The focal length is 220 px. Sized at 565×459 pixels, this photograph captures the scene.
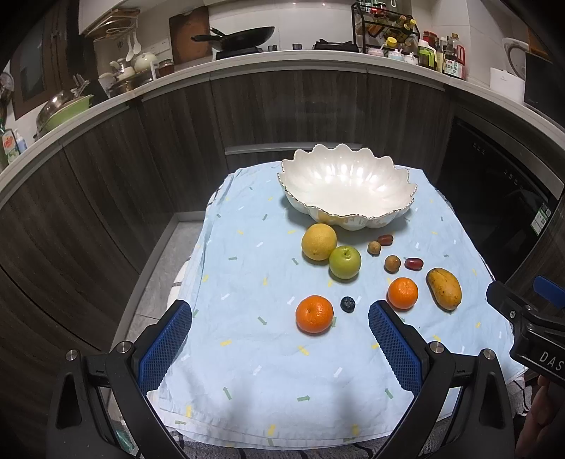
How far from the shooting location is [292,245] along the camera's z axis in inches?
14.45

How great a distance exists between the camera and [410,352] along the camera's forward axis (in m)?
0.06

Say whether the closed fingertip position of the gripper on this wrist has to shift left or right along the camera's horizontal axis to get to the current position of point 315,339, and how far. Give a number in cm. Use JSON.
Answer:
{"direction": "right", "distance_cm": 4.4}

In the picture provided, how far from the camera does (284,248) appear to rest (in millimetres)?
364

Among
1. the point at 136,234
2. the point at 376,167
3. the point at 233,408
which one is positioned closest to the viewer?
the point at 233,408

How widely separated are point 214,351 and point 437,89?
3.517ft

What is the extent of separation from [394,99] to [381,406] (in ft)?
3.00

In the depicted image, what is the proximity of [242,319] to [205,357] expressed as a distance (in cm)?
7.4

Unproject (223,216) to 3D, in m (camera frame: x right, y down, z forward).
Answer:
(-0.114, -0.048, 0.427)

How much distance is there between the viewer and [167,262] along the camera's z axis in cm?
100.4

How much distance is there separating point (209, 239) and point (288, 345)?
23.7 cm

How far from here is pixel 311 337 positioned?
253 millimetres

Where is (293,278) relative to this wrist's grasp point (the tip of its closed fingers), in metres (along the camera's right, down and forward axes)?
(0.019, 0.022, 0.190)

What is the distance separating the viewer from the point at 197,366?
9.04 inches

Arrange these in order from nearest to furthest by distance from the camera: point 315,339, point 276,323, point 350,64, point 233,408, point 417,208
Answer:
point 233,408 < point 315,339 < point 276,323 < point 417,208 < point 350,64

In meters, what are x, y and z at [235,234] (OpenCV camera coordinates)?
(-0.081, -0.011, 0.392)

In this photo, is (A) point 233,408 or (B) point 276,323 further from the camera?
(B) point 276,323

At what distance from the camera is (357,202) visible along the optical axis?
433 millimetres

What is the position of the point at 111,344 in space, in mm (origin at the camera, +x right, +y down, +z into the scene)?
(-665, 411, 592)

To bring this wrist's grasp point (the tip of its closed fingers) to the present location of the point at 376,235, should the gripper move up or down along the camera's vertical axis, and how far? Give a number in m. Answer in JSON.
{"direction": "up", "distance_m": 0.044}

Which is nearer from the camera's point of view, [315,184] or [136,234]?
[315,184]

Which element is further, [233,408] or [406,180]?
[406,180]

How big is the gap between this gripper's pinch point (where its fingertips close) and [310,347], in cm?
15.4

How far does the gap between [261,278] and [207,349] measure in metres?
0.13

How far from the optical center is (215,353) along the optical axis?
244mm

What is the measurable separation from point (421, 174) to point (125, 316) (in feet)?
3.85

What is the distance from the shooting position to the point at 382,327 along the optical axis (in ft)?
0.30
